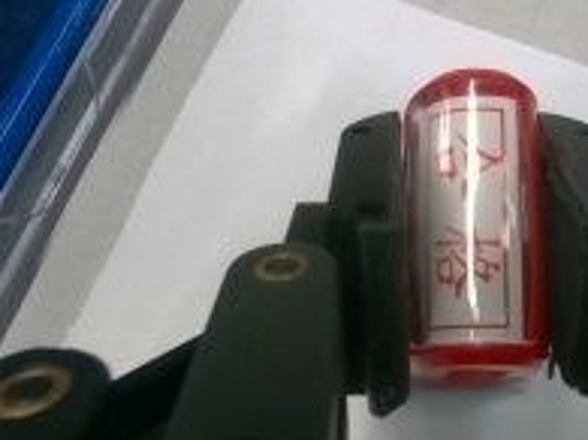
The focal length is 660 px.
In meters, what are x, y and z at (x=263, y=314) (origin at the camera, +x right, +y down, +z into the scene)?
(-0.003, 0.010, 0.073)

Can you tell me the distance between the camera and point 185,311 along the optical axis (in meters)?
0.133

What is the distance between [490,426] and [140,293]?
0.073m

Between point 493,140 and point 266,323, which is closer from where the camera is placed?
point 266,323

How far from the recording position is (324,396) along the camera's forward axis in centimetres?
6.0

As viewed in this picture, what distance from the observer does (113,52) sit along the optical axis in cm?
14.8

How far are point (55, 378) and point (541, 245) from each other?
0.068 meters

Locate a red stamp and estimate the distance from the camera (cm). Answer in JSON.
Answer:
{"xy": [471, 236], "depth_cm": 9.8}

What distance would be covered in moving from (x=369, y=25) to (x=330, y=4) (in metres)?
0.010

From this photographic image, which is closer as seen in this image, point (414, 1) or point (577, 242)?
point (577, 242)

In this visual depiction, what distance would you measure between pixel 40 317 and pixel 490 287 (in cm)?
9.0

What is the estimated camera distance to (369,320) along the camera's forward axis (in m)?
0.086

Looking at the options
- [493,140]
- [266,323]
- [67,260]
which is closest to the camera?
[266,323]

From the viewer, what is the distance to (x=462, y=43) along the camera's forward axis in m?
0.142

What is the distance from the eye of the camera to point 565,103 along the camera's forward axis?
0.134 m

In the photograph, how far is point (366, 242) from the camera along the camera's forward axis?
0.272ft

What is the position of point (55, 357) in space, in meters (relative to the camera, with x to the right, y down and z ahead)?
(-0.023, 0.014, 0.071)

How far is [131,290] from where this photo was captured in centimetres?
13.6
